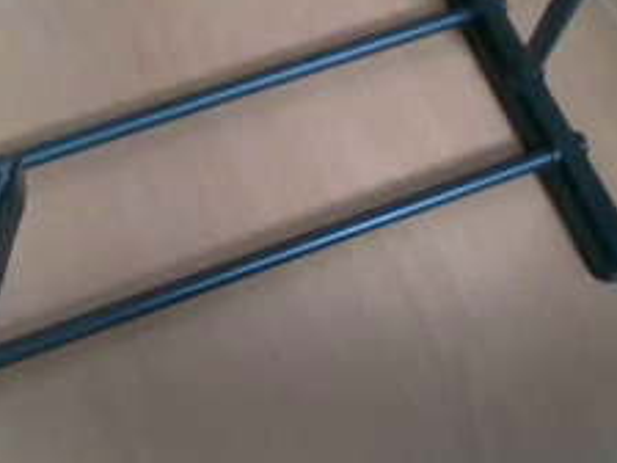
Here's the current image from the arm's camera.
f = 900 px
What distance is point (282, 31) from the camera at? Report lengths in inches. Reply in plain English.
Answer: The z-distance from the camera to point (282, 31) is 35 inches.
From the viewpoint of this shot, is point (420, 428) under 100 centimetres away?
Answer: Yes.
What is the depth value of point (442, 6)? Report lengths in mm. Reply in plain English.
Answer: Measured from the camera, point (442, 6) is 900 millimetres away.
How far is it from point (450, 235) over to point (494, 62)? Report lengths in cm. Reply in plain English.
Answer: The real-world distance between point (450, 235) and point (494, 62) is approximately 18 centimetres.
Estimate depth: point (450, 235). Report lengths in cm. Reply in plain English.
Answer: In camera coordinates, point (450, 235) has a depth of 81 centimetres.
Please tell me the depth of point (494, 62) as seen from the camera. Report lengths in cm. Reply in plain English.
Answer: The camera sees point (494, 62) at a depth of 86 centimetres.
